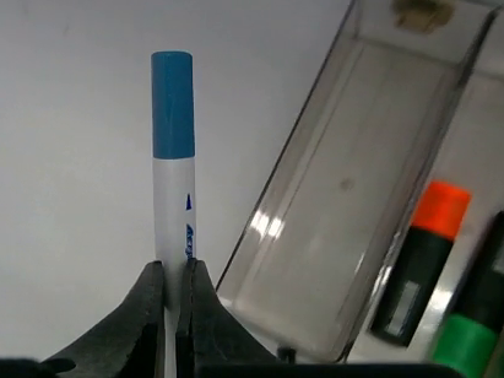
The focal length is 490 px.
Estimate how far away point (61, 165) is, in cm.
39.2
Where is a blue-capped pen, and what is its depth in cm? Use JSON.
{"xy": [171, 171], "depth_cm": 14.2}
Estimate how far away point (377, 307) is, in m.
0.305
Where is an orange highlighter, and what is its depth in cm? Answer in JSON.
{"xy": [427, 255], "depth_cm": 29.4}
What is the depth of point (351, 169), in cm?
33.6
